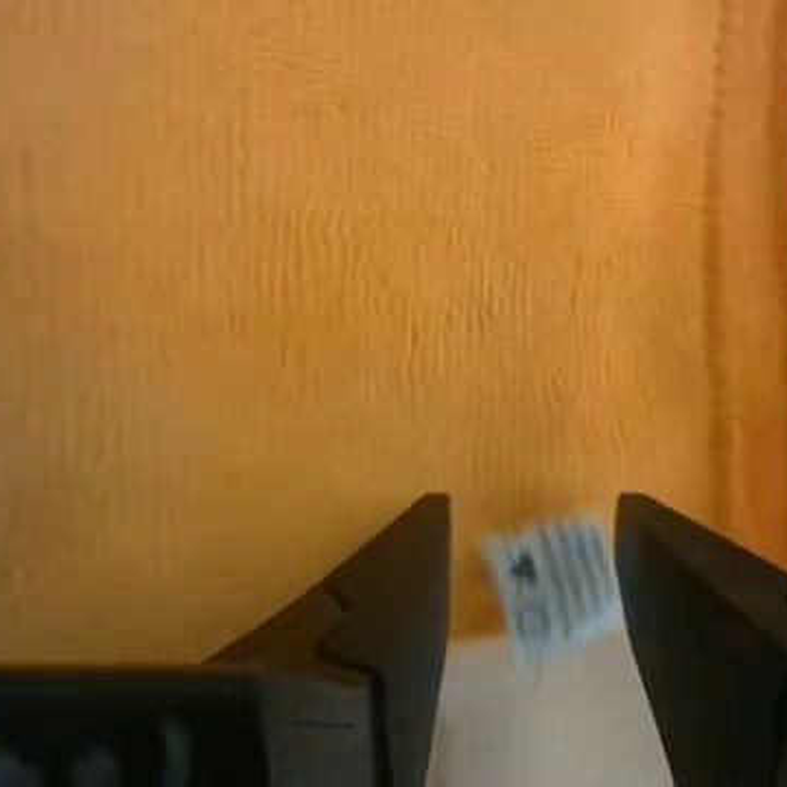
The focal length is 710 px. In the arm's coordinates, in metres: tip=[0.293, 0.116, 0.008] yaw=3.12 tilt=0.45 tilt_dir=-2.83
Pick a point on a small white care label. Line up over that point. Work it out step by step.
Small white care label: pixel (551, 586)
Where the gripper would land: (478, 479)
Gap right in the image ≈ 0.004 m
Gap up in the image ≈ -0.013 m
Image right, in the arm's axes = (cos(yaw), sin(yaw)) = (cos(3.12), sin(3.12)) = (-1.000, 0.022)
Image up, in the arm's axes = (-sin(yaw), cos(yaw)) = (-0.022, -1.000)
Move = gap right × image right + gap up × image up = 0.004 × (-1.000, 0.022) + (-0.013) × (-0.022, -1.000) = (-0.004, 0.013) m
Goal = tip + move = (0.293, 0.116) + (-0.004, 0.013) = (0.289, 0.129) m
Distance to move = √((-0.004)² + 0.013²) = 0.014 m
Already lined up (within 0.02 m)? 0.014 < 0.02, so yes
